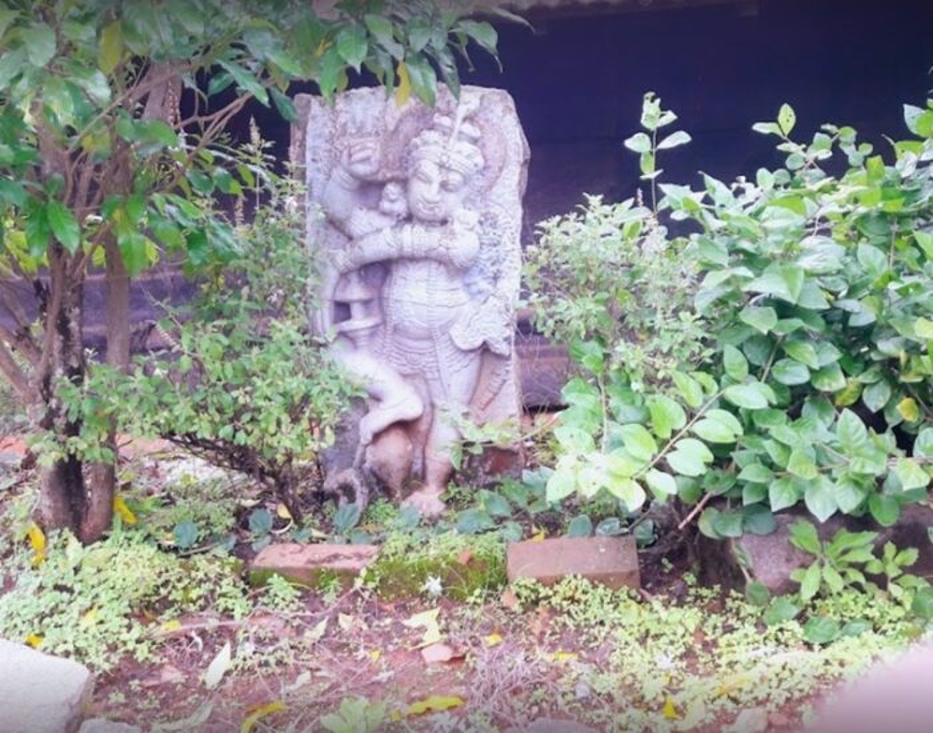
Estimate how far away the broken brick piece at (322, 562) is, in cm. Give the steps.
Opposite edges: (249, 563), (371, 562)
Actual size ≈ 33.9 cm
Apparent size = √((371 - 249)² + (563 - 562)²) = 122 px
Focal length ≈ 930 px
Distance from the camera = focal length × actual size / apparent size = 930 × 33.9 / 122 = 258.4 cm
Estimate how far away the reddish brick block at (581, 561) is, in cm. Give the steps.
Opposite edges: (507, 562), (638, 562)
Actual size ≈ 35.1 cm
Apparent size = 638 - 507 = 131 px
Distance from the camera = focal length × actual size / apparent size = 930 × 35.1 / 131 = 249.2 cm
